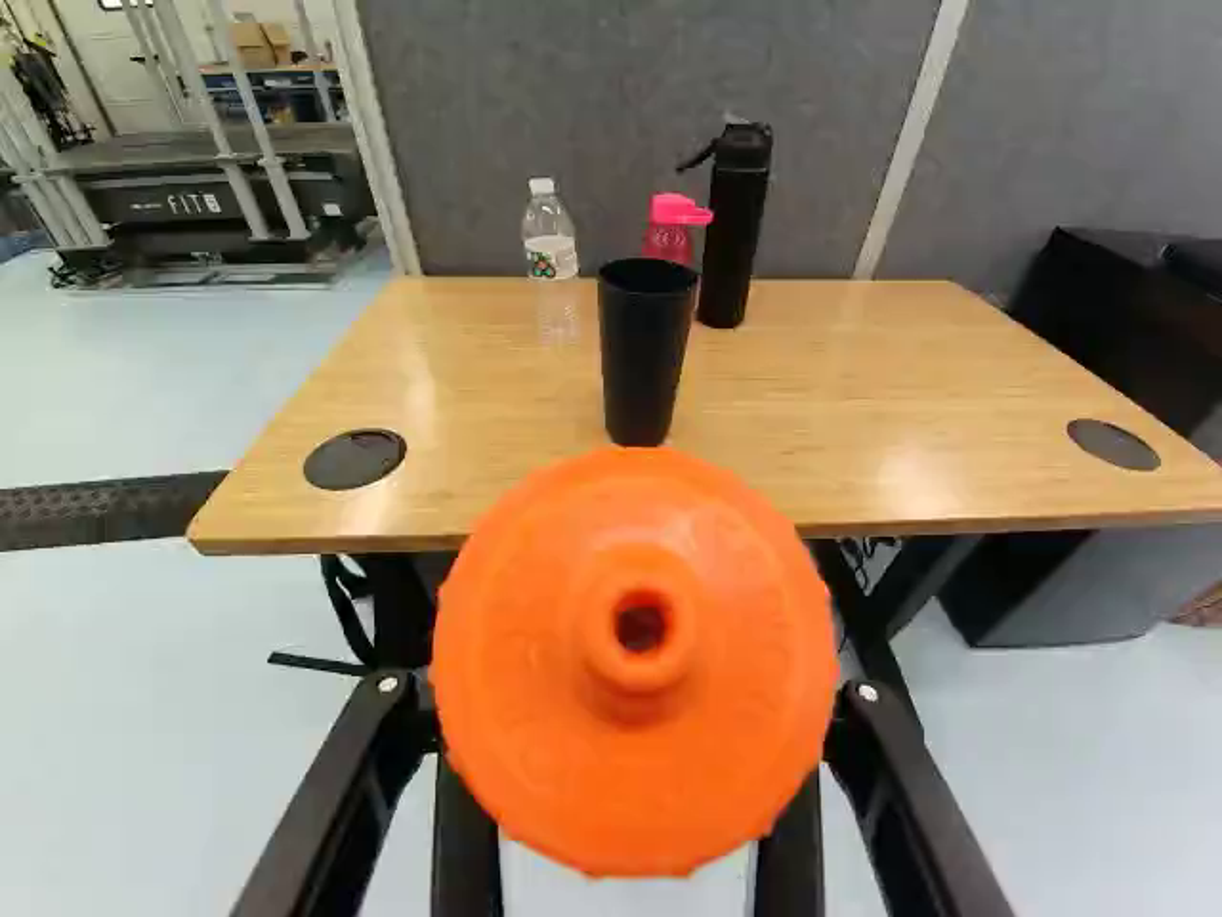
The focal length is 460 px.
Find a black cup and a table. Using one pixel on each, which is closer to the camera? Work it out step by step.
Black cup: pixel (646, 356), depth ~ 40.5 cm
Table: pixel (862, 409), depth ~ 55.0 cm
Comparison: 40.5 < 55.0
Closer to the camera: black cup
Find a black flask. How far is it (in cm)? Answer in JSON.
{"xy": [737, 220], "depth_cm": 60.2}
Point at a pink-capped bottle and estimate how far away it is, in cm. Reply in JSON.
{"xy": [671, 234], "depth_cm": 60.1}
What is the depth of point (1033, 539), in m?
0.886
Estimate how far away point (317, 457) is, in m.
0.454
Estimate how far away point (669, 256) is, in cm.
62.1
